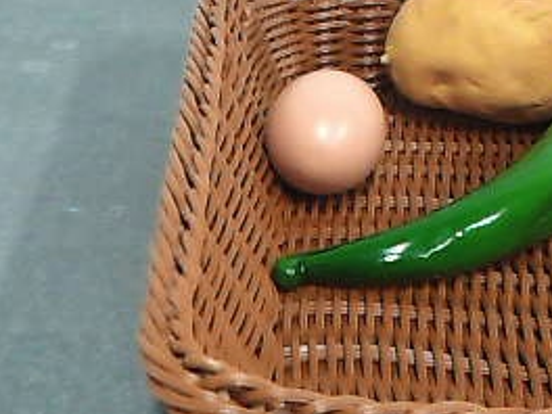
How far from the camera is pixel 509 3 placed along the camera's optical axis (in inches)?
14.73

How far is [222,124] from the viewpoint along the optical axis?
31.0 centimetres

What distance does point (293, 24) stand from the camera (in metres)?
0.430

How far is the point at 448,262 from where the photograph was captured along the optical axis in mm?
310

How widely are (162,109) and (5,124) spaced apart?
0.071 m

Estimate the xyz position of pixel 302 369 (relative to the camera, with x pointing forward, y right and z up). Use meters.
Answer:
(0.284, 0.008, -0.049)

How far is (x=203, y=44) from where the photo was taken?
1.157ft

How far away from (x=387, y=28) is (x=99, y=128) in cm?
13.4

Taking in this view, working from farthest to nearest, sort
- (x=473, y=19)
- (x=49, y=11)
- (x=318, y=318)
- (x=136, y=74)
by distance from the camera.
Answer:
(x=49, y=11), (x=136, y=74), (x=473, y=19), (x=318, y=318)

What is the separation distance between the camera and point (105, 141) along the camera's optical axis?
40.8cm

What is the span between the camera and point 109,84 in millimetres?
455

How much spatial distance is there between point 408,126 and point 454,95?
2.7cm

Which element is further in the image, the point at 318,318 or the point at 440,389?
the point at 318,318

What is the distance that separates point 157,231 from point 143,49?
0.254 m

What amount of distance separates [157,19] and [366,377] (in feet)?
0.975

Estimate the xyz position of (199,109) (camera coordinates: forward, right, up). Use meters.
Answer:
(0.308, -0.025, 0.031)

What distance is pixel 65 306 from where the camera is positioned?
1.031ft

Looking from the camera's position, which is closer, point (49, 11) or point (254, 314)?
point (254, 314)

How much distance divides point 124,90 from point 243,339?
0.708 ft

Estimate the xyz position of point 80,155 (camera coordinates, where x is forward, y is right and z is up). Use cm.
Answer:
(39.7, -8.2, 2.2)

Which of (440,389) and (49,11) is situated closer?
(440,389)

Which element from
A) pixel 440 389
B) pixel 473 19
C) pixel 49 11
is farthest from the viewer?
pixel 49 11

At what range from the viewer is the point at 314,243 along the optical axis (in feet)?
1.104
